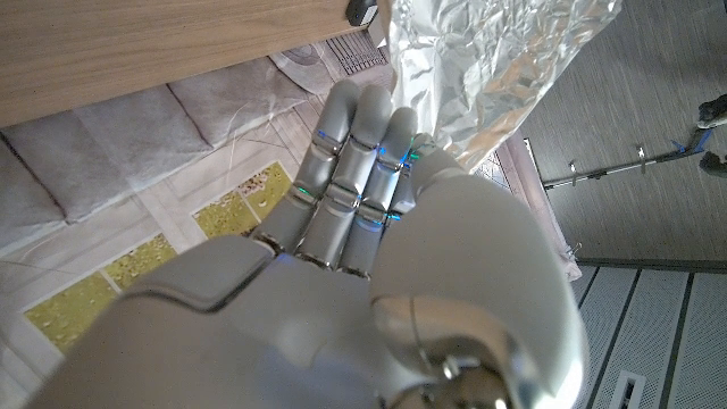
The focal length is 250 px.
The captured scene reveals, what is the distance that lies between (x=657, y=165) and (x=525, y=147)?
114.8cm

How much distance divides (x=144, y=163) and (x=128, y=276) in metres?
0.145

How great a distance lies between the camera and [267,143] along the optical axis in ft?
1.369

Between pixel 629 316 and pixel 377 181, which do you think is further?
pixel 629 316

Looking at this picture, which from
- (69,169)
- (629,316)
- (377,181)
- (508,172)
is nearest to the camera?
(377,181)

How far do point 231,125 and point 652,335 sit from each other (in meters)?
1.943

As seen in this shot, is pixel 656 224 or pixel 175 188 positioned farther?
pixel 656 224

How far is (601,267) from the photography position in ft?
5.517

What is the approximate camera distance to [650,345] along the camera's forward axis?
1210mm

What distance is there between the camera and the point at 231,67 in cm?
42.4

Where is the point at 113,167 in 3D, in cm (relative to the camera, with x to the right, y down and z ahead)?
(-34.2, -5.7, 33.9)

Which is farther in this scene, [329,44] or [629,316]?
[629,316]

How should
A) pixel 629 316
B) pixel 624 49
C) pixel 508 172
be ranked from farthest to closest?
1. pixel 629 316
2. pixel 624 49
3. pixel 508 172

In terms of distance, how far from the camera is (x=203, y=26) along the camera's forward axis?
32.2 centimetres

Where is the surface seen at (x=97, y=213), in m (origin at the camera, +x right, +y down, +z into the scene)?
(-0.353, -0.001, 0.329)

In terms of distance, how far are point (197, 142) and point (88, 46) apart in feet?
0.449

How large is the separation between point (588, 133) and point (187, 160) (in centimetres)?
185.3

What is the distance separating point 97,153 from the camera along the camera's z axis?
0.334 m

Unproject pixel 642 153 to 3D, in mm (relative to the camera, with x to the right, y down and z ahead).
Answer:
(1421, -285, 1308)

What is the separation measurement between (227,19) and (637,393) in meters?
1.826

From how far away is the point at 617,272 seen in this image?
1.599 m

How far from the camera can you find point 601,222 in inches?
61.69

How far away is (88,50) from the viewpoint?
0.269m
